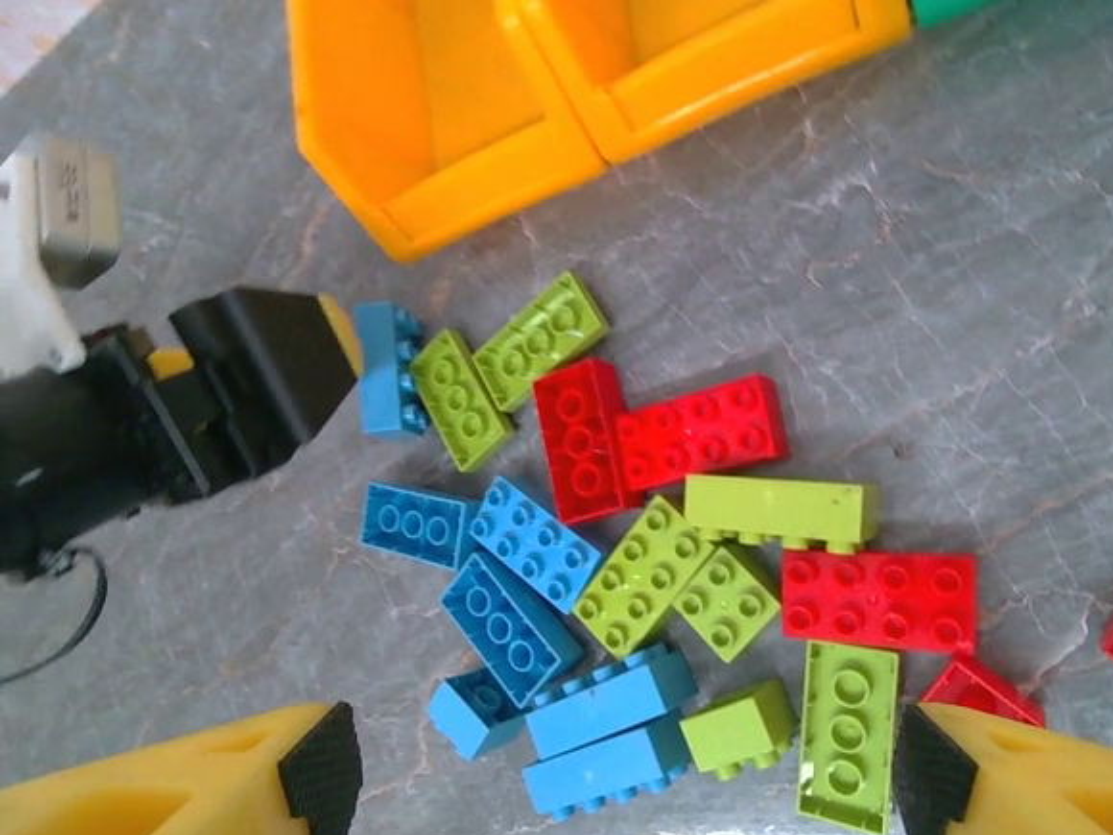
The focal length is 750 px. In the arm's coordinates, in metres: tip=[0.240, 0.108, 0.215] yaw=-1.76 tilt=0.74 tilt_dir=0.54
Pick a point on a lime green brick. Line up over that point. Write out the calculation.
Lime green brick: pixel (851, 680)
Where the gripper would land: (906, 592)
Offset right in the image ~ -0.021 m
Offset up in the image ~ -0.034 m
Image right, in the arm's axes = (cos(yaw), sin(yaw)) = (cos(-1.76), sin(-1.76)) = (-0.188, -0.982)
Image up, in the arm's axes = (-sin(yaw), cos(yaw)) = (0.982, -0.188)
Move = offset right * image right + offset up * image up = -0.021 * (-0.188, -0.982) + (-0.034) * (0.982, -0.188) = (-0.029, 0.027) m
Goal = tip + move = (0.240, 0.108) + (-0.029, 0.027) = (0.211, 0.135) m
Length of the move = sqrt((-0.029)**2 + 0.027**2) = 0.040 m
Already lined up (within 0.02 m)? 0.040 >= 0.02, so no
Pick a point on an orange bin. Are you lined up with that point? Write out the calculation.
Orange bin: pixel (436, 119)
Where the gripper would land: (906, 592)
Offset right in the image ~ -0.226 m
Offset up in the image ~ 0.230 m
Image right, in the arm's axes = (cos(yaw), sin(yaw)) = (cos(-1.76), sin(-1.76)) = (-0.188, -0.982)
Image up, in the arm's axes = (-sin(yaw), cos(yaw)) = (0.982, -0.188)
Move = offset right * image right + offset up * image up = -0.226 * (-0.188, -0.982) + 0.230 * (0.982, -0.188) = (0.268, 0.179) m
Goal = tip + move = (0.240, 0.108) + (0.268, 0.179) = (0.508, 0.287) m
Length of the move = sqrt(0.268**2 + 0.179**2) = 0.322 m
Lined up (within 0.02 m)? 0.322 >= 0.02, so no
